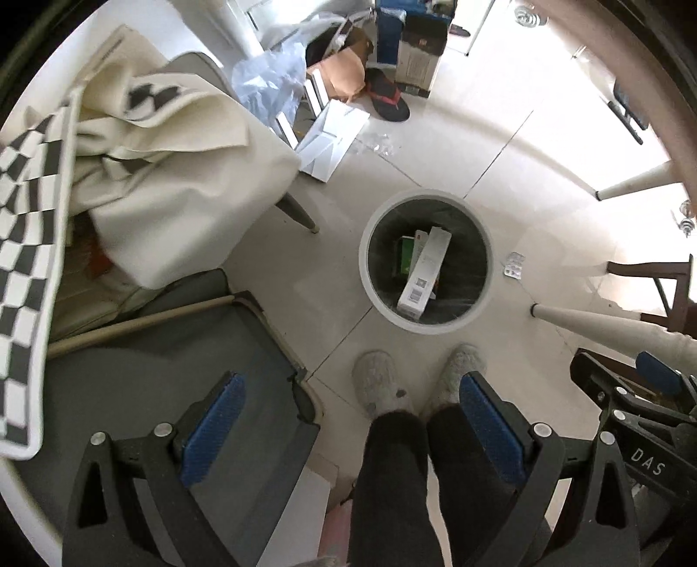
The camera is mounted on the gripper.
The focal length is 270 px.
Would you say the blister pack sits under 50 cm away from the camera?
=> Nope
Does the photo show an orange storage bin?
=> Nope
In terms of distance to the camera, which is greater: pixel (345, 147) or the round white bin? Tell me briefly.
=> The farther one is pixel (345, 147).
